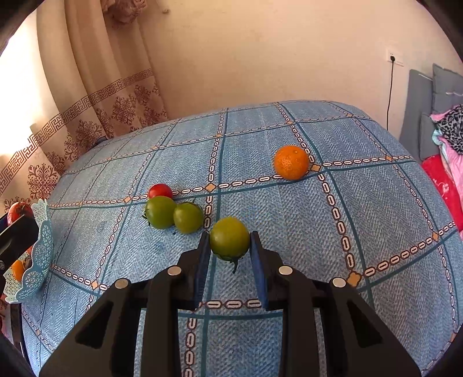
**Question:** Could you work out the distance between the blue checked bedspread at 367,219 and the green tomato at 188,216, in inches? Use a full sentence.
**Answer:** The segment joining the blue checked bedspread at 367,219 and the green tomato at 188,216 has a length of 6.6 in.

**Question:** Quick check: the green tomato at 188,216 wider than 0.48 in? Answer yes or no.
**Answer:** yes

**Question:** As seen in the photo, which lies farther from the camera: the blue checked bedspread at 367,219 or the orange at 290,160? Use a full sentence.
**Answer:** Seen from the camera, of the blue checked bedspread at 367,219 and the orange at 290,160 the further one is the orange.

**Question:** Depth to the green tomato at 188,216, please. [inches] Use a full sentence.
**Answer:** In camera coordinates, the green tomato at 188,216 has a depth of 6.2 in.

